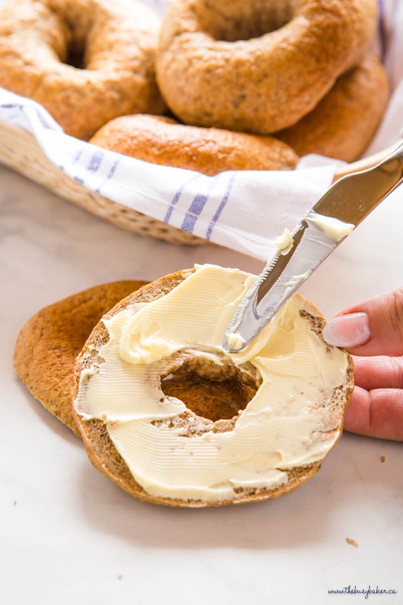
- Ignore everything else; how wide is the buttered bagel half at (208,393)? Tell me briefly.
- I'd put it at 102 mm.
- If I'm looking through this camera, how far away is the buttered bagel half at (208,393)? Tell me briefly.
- Maybe 358 mm.
